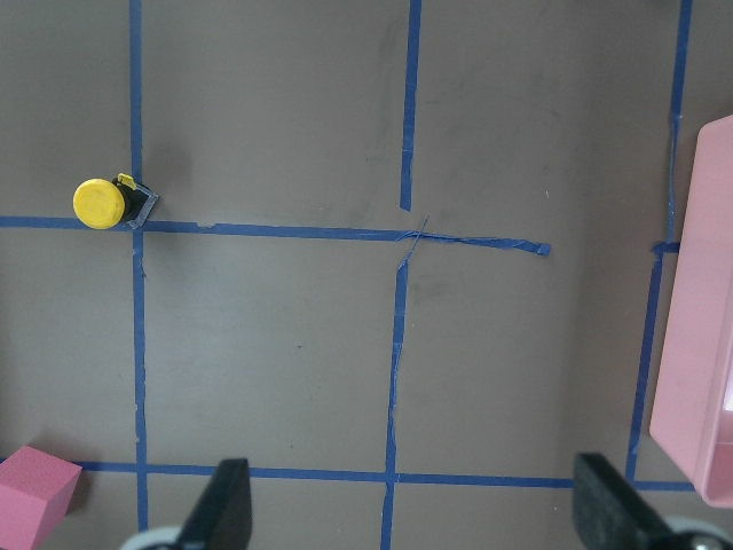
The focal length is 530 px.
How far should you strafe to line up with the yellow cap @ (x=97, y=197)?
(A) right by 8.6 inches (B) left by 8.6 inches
(B)
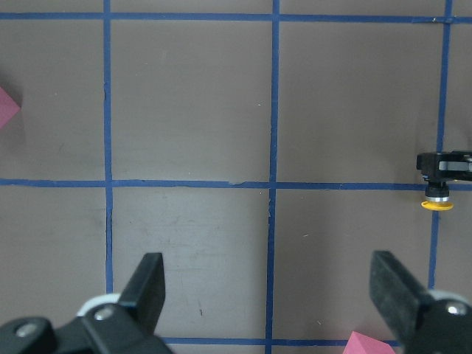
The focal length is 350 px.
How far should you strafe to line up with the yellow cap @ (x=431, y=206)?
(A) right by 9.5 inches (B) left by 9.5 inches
(A)
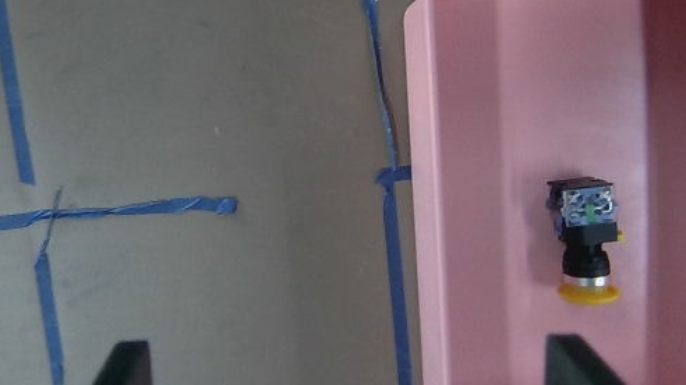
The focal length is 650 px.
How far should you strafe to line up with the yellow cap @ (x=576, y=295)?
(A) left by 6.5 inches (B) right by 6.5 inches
(B)
